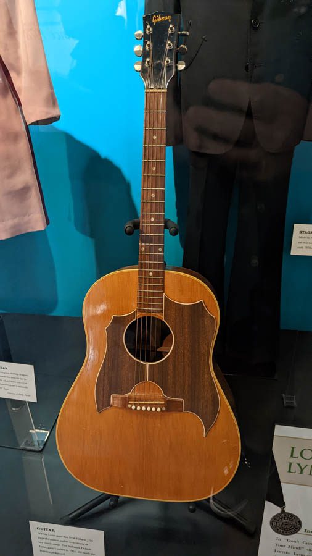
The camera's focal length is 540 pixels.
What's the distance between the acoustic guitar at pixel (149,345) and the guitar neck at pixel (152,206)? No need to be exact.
My estimate is 1 foot.
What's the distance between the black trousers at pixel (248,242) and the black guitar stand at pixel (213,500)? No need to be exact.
My estimate is 2 feet.
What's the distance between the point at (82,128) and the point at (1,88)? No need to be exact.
My estimate is 1 foot.
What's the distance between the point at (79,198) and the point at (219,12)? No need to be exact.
My estimate is 2 feet.
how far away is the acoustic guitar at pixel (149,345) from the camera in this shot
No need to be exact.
The depth is 4 feet.
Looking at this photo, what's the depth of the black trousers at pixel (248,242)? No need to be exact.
Approximately 5 feet.
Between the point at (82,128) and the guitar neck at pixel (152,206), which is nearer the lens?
The guitar neck at pixel (152,206).
